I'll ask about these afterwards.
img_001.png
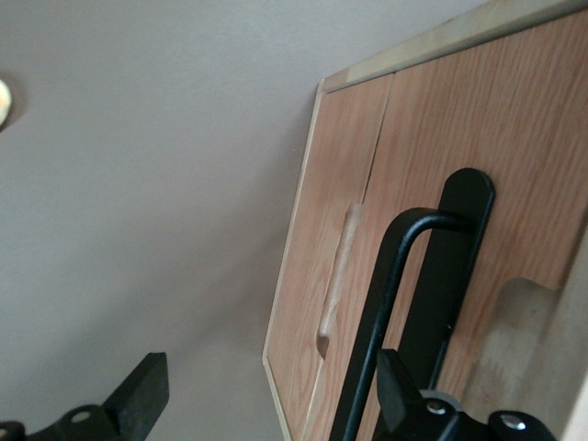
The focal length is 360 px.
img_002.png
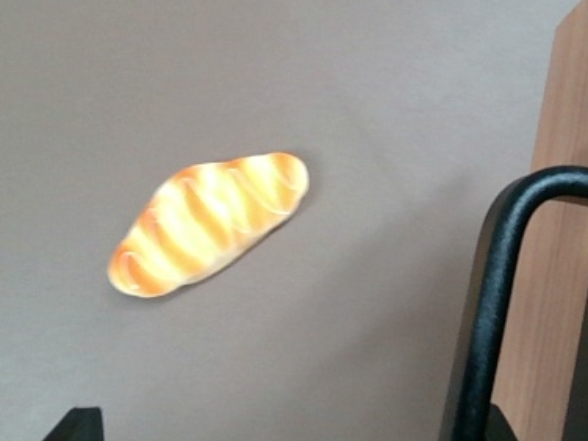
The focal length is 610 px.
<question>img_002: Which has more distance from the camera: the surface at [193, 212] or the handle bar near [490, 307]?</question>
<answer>I think the surface at [193, 212].</answer>
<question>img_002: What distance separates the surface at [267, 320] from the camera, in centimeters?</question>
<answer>The surface at [267, 320] sits about 38.7 cm away.</answer>
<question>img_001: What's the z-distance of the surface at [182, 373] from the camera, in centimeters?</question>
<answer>It's roughly 41.2 cm from the lens.</answer>
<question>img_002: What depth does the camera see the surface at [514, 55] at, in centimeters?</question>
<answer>It's 39.1 cm away.</answer>
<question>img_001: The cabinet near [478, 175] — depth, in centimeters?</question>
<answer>Estimated at 15.0 cm.</answer>
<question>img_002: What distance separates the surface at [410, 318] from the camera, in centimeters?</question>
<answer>Approximately 38.2 cm.</answer>
